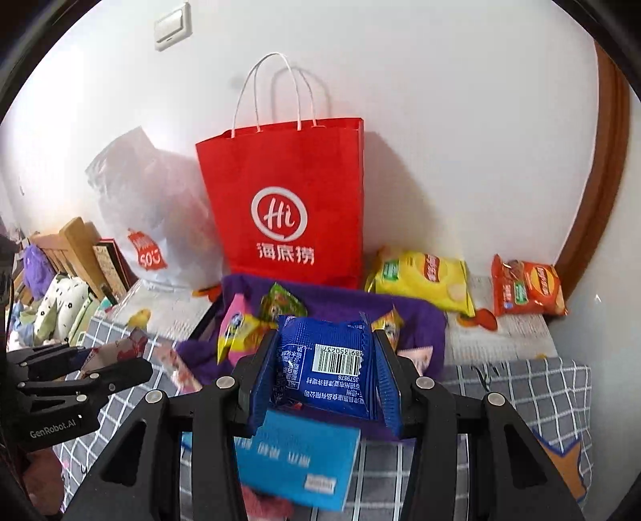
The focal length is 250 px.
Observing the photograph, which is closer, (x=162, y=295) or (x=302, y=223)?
(x=302, y=223)

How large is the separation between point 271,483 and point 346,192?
0.315 metres

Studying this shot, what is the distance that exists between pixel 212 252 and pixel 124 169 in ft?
0.725

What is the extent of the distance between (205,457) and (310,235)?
30.9 cm

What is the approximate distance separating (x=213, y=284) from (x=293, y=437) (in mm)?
339

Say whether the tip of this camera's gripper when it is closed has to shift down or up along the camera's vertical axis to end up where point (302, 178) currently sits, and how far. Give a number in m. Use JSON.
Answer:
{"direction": "up", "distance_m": 0.151}

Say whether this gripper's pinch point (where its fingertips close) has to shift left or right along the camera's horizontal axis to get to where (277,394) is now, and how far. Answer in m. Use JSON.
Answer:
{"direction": "left", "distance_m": 0.021}

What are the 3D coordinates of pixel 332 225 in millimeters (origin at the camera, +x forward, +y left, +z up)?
(318, -9, 62)

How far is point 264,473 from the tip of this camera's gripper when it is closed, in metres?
0.155

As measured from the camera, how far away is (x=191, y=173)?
0.393 meters

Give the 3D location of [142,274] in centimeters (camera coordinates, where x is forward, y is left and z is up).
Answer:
(41.6, 38.3, -0.3)

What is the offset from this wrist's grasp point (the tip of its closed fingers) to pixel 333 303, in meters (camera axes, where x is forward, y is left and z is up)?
(0.255, -0.012, -0.010)

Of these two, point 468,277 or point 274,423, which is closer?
point 274,423

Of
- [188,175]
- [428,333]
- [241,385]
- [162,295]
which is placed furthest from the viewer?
[162,295]

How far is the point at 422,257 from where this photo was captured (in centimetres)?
40.7

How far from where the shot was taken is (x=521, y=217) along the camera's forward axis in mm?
343

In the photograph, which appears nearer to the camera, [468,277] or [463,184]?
[463,184]

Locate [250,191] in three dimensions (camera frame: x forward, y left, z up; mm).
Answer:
(312, 102, 111)

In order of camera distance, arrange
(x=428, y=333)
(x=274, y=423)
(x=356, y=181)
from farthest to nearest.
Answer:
(x=428, y=333) → (x=356, y=181) → (x=274, y=423)

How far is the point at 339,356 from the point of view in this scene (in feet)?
0.329

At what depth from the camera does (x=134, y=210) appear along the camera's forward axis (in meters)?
0.299

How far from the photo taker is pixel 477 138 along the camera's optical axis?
28.5 cm

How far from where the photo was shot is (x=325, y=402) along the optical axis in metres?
0.090

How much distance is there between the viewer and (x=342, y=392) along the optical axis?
0.092 meters

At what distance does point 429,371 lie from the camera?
10.16 inches

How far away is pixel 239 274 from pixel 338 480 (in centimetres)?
35.0

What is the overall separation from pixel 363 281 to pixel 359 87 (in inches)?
12.28
